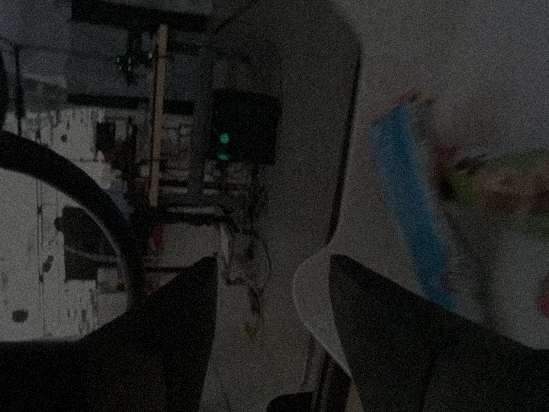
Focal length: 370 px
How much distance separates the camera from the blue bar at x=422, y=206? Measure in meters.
approx. 0.18 meters
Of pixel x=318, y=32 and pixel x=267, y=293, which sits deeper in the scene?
pixel x=267, y=293
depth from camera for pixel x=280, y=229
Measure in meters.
approx. 2.58 meters
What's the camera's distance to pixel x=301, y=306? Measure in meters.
approx. 0.20 meters
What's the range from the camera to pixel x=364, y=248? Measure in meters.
approx. 0.22 meters
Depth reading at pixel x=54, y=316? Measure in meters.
approx. 3.44 meters
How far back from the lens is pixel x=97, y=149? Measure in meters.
approx. 3.08 meters
